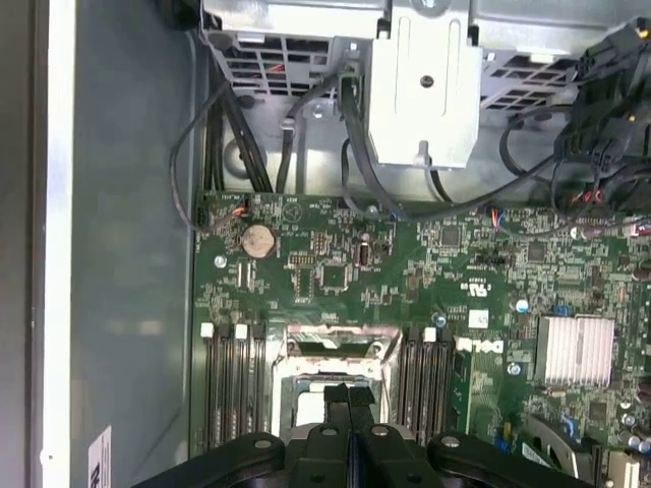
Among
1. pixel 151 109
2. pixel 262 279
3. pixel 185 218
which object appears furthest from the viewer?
pixel 262 279

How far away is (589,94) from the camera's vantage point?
0.202 metres

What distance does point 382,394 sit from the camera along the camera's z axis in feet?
0.869

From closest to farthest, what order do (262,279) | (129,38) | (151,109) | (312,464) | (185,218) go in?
(312,464) < (129,38) < (151,109) < (185,218) < (262,279)

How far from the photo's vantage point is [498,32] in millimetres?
178

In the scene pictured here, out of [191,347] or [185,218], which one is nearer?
[185,218]

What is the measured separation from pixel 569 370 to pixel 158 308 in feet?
0.842

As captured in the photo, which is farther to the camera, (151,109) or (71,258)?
(151,109)

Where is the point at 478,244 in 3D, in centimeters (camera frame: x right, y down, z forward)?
(10.1, -0.3, 26.4)

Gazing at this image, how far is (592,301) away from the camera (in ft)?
0.882

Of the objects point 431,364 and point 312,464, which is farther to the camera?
point 431,364

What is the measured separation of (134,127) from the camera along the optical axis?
16.4 cm

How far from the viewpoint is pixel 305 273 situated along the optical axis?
0.854 ft

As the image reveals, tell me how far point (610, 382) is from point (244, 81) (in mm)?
310

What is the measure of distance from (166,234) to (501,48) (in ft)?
0.607

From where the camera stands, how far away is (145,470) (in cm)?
19.7

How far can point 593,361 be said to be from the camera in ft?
0.859

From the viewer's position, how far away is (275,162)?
27.1 cm

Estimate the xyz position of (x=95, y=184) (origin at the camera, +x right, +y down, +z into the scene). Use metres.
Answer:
(-0.078, -0.022, 0.135)

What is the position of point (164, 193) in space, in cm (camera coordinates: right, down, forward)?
(-8.2, -2.8, 20.5)

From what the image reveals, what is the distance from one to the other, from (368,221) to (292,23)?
0.125 metres

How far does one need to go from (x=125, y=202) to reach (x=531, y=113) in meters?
0.238

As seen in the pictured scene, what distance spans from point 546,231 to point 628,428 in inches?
5.91
